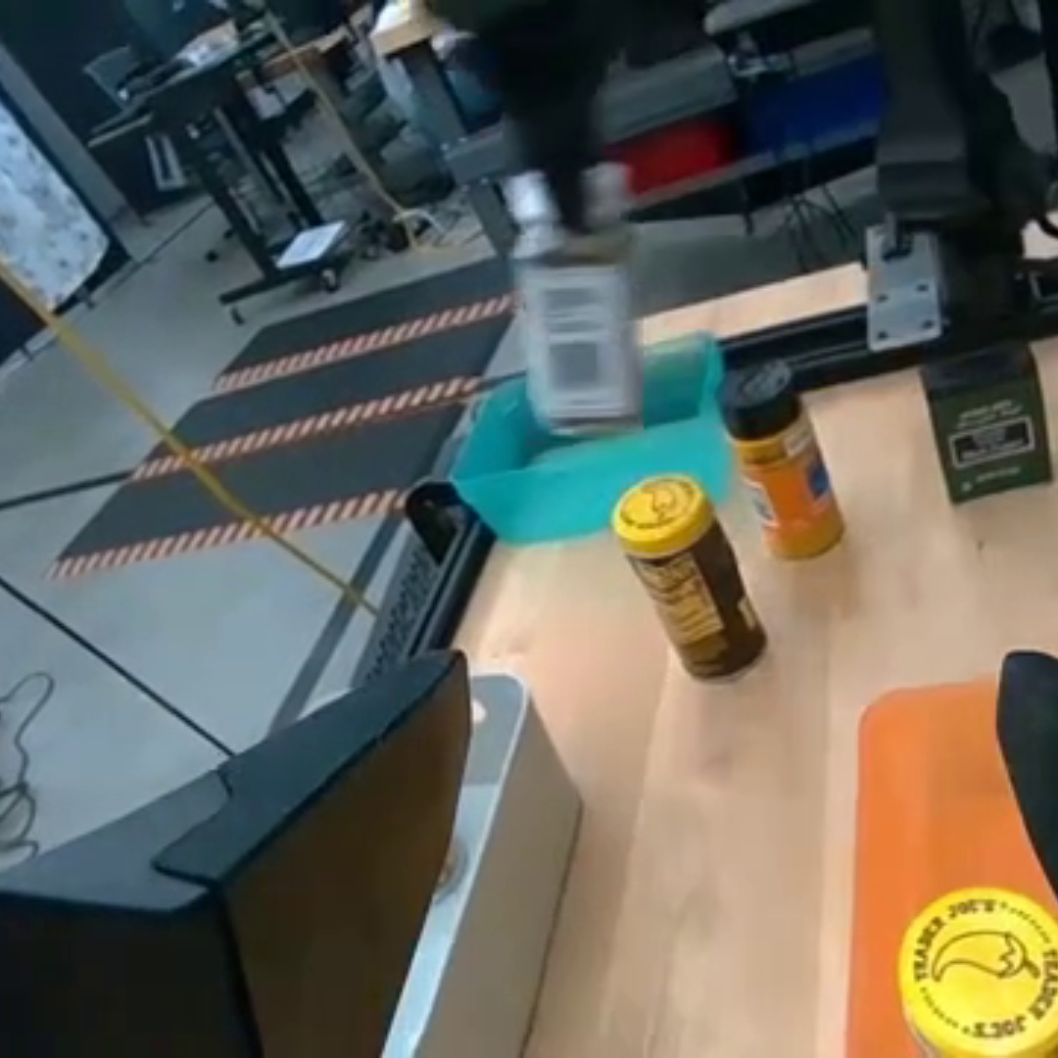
The yellow-lidded jar at (665, 527) is approximately 0.04 metres in width.
The camera depth at the yellow-lidded jar at (665, 527) is 0.46 metres.
